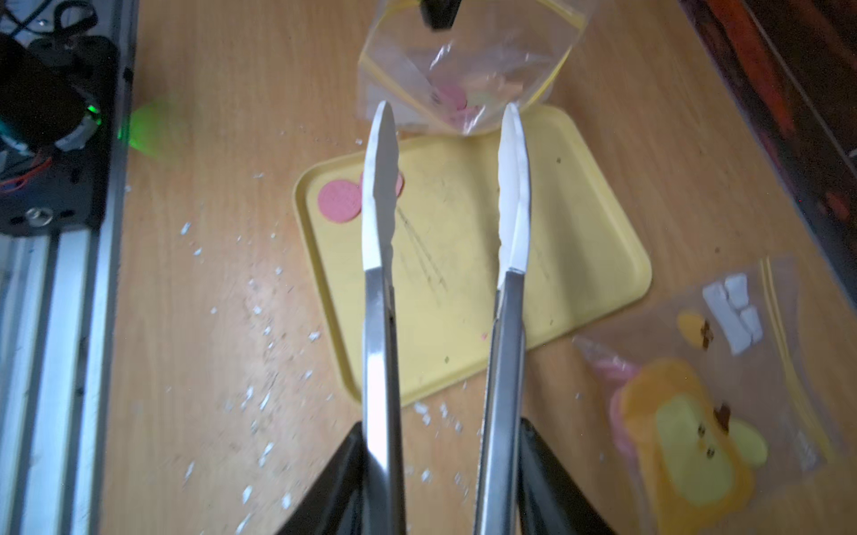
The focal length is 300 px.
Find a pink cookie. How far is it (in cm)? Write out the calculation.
Location: (340, 201)
Edge pixels: (339, 179), (339, 222)
Size in the image = 222 - 179 = 43 px
Physical size ~ 4.2 cm
Depth = focal length * physical size / size in the image = 300 * 4.2 / 43 = 29.3 cm
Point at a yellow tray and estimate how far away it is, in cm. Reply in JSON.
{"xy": [590, 268], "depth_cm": 30.0}
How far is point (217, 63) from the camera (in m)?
0.329
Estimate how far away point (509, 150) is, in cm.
11.6
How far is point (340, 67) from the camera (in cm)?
34.4
